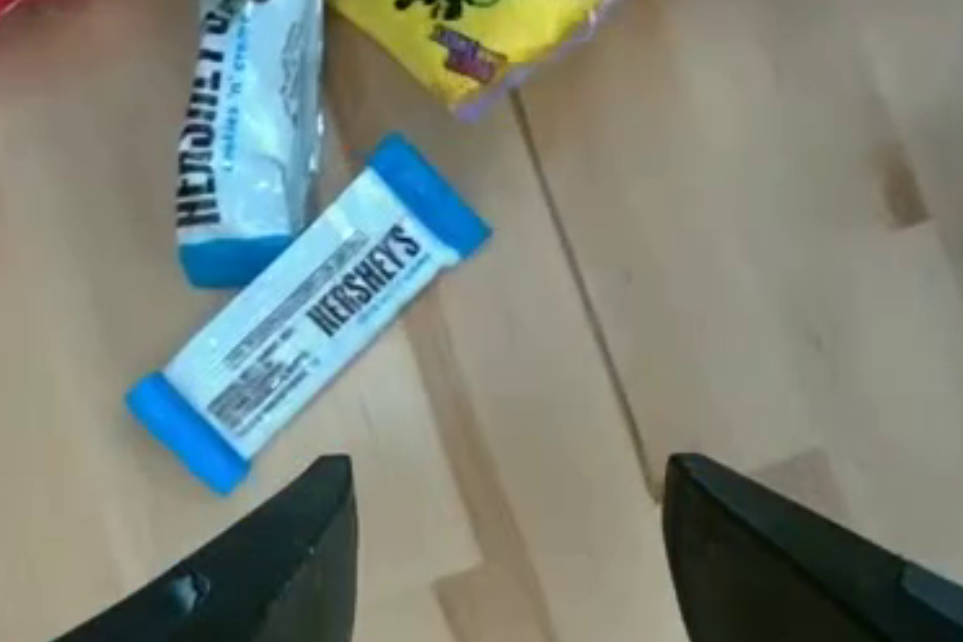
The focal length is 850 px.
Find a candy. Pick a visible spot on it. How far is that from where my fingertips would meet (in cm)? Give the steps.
Where the fingertips would meet: pixel (537, 505), depth ≈ 10.9 cm
Candy: pixel (397, 229), depth ≈ 19.9 cm
Ahead = object depth − fingertip depth = 19.9 − 10.9 = 9.0 cm
Right of the fingertips ≈ -2.4 cm
Down from the fingertips ≈ -4.9 cm
Straight-line distance = √(ahead² + right² + down²) = √(9.0² + (-2.4)² + (-4.9)²) = 10.5 cm
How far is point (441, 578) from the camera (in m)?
0.20
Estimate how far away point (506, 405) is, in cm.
20.7
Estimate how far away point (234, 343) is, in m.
0.20
